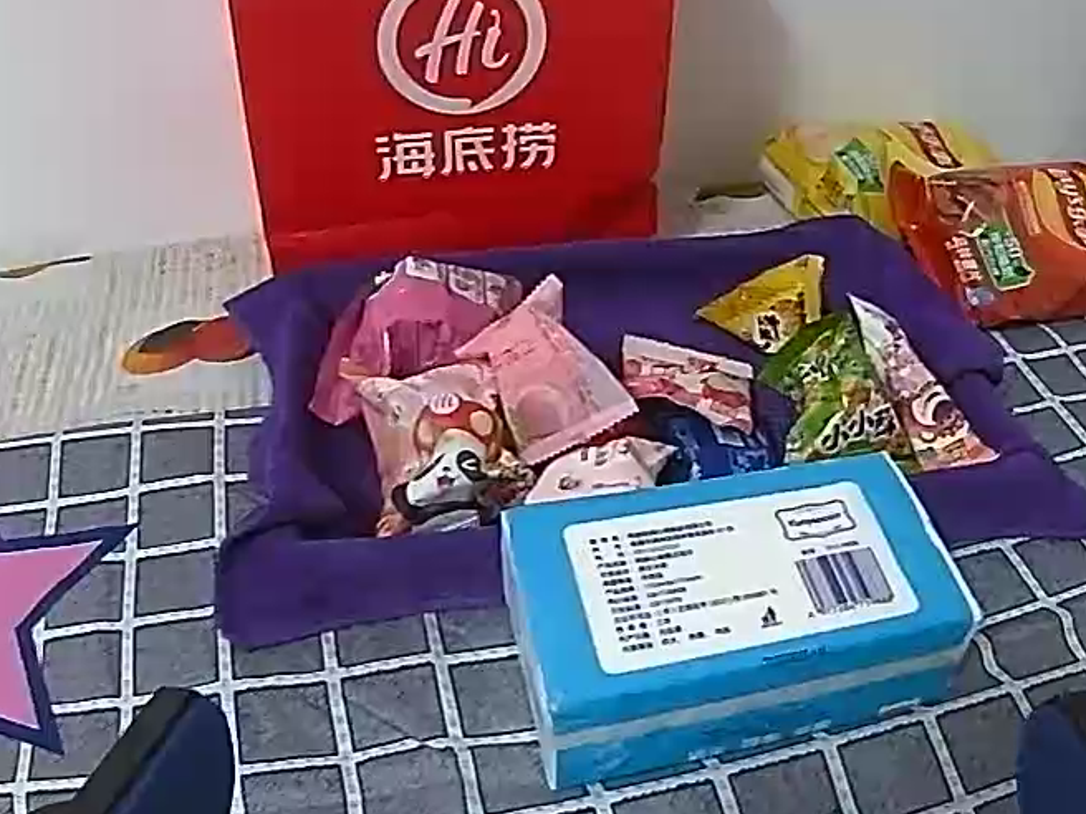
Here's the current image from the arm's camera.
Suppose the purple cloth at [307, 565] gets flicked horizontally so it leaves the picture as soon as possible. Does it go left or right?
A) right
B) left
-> B) left
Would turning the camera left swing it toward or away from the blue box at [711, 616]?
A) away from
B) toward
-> A) away from
